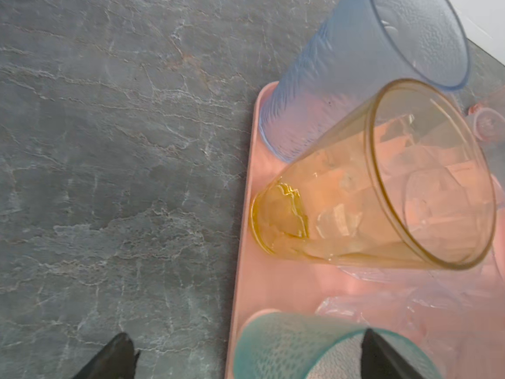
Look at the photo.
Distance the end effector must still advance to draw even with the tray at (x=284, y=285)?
Something like 115 millimeters.
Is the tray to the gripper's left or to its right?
Right.
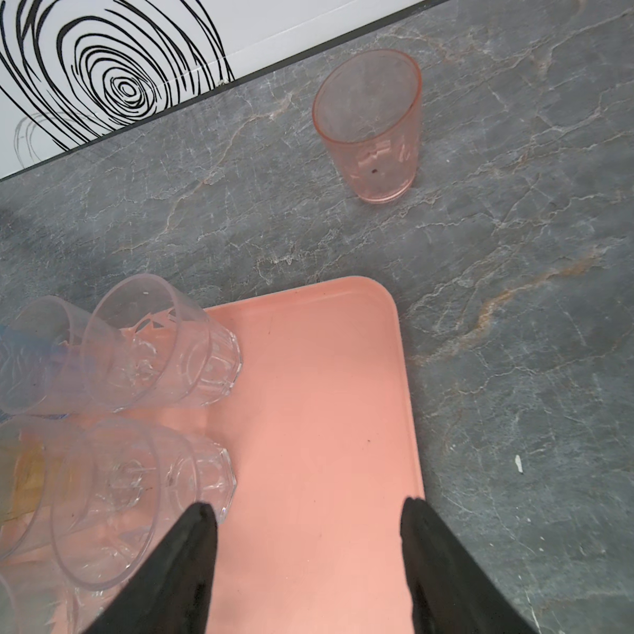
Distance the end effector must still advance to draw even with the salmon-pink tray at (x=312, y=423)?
Something like 138 millimeters.
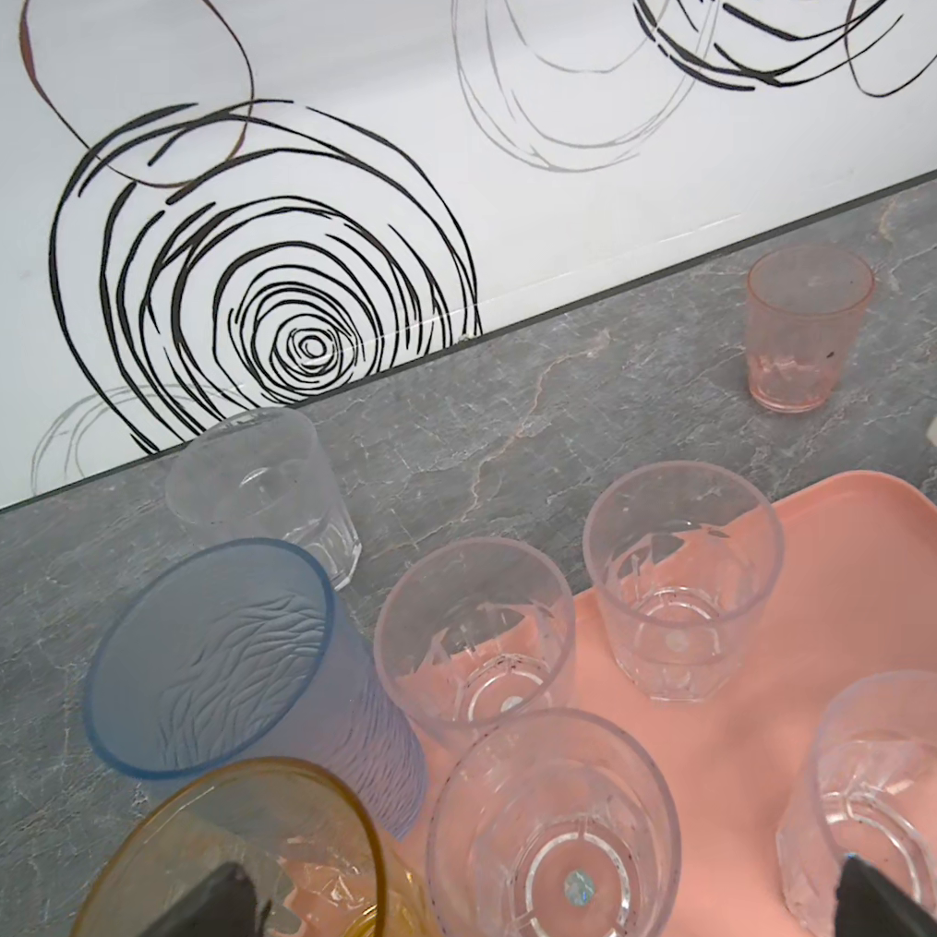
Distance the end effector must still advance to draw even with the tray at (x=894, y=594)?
Something like 222 millimeters.
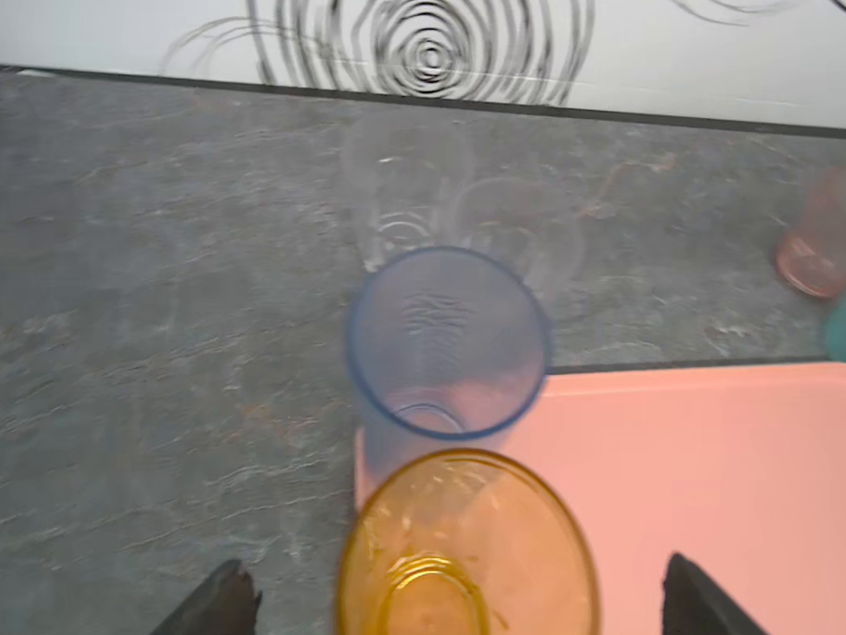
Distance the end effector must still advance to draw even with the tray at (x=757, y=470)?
Something like 201 millimeters.
